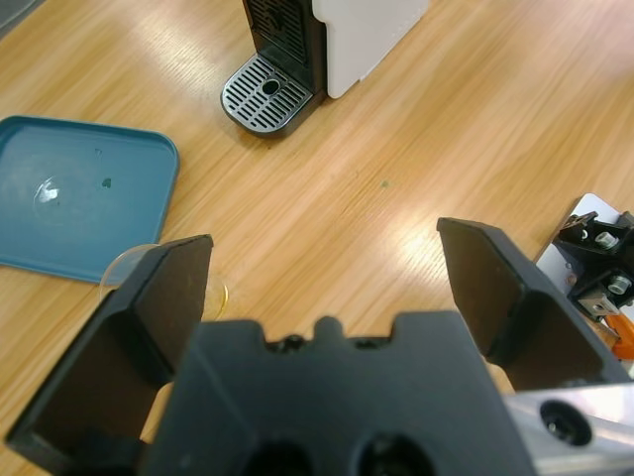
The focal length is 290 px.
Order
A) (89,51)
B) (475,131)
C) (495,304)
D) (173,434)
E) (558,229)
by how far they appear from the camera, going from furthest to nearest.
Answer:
(89,51)
(475,131)
(558,229)
(495,304)
(173,434)

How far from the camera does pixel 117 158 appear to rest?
32.7 centimetres

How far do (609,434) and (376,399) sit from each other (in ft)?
0.12

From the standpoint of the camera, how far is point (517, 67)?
0.34 m

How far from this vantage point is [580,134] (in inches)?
12.82

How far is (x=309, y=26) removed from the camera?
239 millimetres

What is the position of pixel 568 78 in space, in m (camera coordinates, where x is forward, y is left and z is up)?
(0.340, -0.290, 0.211)

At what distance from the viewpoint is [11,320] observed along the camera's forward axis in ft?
0.97

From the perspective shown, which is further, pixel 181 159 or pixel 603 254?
pixel 181 159

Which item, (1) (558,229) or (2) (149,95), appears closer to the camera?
(1) (558,229)

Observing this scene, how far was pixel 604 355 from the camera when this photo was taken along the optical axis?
0.192 feet

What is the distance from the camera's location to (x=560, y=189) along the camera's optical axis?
0.31m

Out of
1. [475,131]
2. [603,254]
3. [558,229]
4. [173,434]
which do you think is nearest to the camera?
[173,434]

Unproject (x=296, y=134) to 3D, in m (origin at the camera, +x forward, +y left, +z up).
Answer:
(0.332, 0.030, 0.139)

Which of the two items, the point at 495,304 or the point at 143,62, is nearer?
the point at 495,304

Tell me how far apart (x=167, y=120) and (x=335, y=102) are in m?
0.19

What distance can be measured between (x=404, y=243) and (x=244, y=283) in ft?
0.56

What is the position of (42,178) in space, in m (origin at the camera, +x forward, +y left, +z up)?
(0.323, 0.316, 0.088)

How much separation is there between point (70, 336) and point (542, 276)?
1.268 feet

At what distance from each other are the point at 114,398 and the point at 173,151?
31.8cm

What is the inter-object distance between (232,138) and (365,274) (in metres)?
0.21

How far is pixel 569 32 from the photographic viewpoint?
353 millimetres

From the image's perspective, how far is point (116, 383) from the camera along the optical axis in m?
0.07
